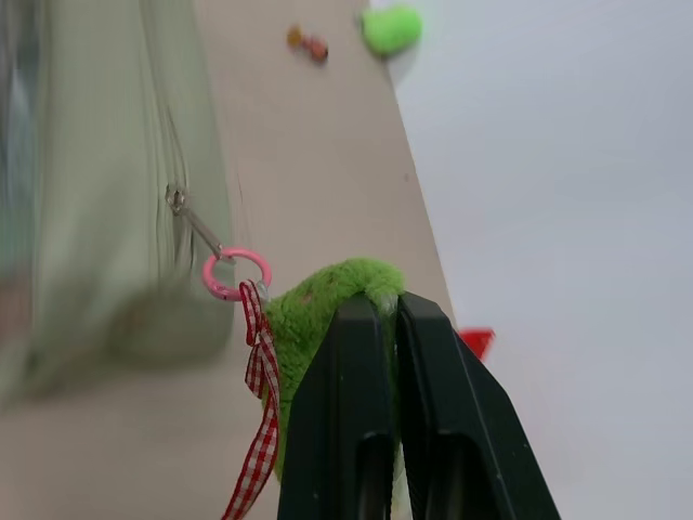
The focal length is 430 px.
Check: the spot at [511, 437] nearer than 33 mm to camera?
No.

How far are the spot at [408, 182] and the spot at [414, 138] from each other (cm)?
approx 7.5 cm

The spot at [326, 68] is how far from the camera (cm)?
Approximately 60.4 cm.

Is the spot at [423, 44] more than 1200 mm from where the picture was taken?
No.

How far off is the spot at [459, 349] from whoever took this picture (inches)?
2.9 in.

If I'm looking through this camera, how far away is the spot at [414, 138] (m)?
Depth: 0.711 m.

